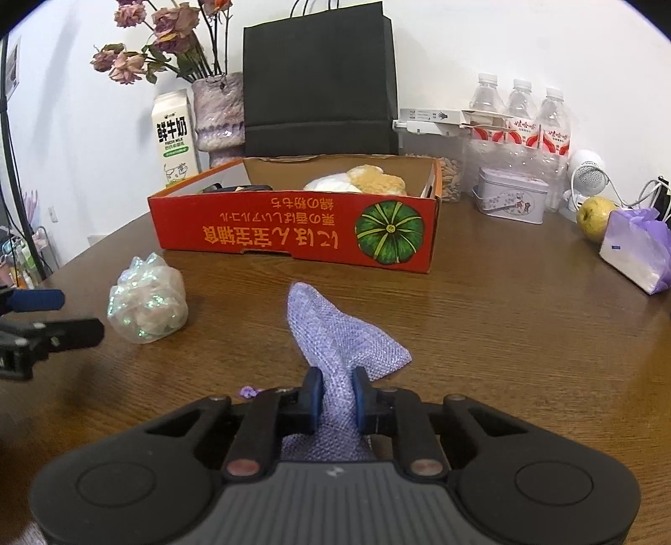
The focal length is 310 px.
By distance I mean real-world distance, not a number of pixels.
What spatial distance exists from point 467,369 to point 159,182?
88.4 centimetres

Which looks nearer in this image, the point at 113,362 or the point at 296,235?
the point at 113,362

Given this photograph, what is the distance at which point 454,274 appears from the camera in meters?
0.269

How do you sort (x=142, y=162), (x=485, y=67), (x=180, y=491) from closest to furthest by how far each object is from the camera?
(x=180, y=491) < (x=485, y=67) < (x=142, y=162)

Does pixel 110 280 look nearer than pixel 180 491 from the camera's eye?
No

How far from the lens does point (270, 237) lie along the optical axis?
0.294 metres

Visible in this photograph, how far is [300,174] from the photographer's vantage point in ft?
1.556

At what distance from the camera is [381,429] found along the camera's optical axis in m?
0.093

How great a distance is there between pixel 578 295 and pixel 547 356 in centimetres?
11.1

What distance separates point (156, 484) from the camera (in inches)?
1.74

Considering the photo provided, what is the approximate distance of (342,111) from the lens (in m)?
0.407

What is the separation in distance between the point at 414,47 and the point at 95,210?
1.167 metres

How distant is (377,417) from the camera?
0.303 ft

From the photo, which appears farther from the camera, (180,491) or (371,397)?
(371,397)

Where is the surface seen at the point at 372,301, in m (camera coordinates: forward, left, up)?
(0.240, -0.028, 0.001)

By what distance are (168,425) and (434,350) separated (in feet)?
0.536

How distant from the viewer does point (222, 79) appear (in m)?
0.415

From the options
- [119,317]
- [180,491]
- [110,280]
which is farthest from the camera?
[110,280]

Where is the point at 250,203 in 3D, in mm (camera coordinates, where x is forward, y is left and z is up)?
(276, 81, 93)

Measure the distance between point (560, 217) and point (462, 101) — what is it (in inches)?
10.26

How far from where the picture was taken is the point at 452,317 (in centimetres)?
21.9

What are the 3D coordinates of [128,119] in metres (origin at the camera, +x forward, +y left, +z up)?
(0.631, 0.598, 0.527)

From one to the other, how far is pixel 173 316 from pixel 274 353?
8.1 centimetres
